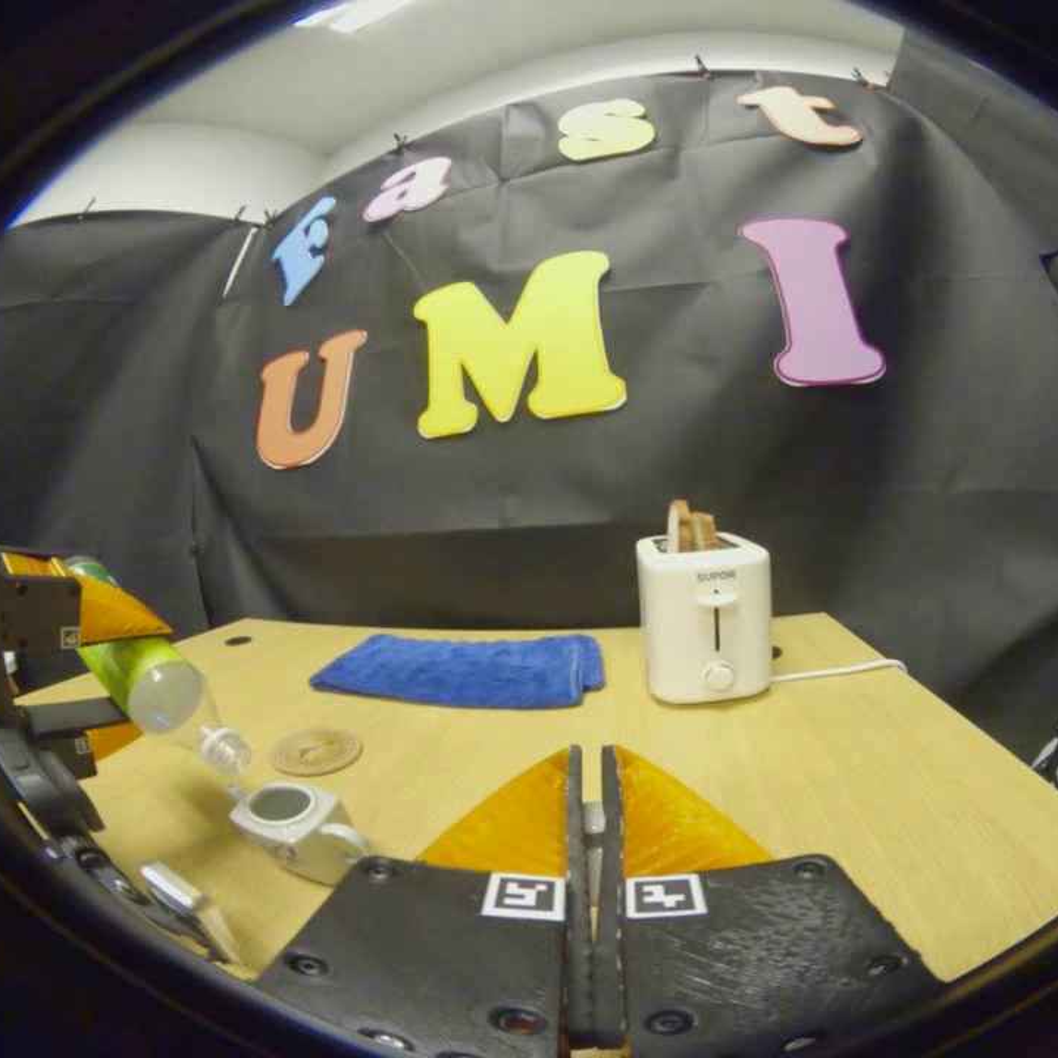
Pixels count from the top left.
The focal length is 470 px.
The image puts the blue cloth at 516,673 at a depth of 51.5 cm.
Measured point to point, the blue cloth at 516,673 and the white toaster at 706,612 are 24.0 cm apart.
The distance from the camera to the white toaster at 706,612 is 41.3 cm.
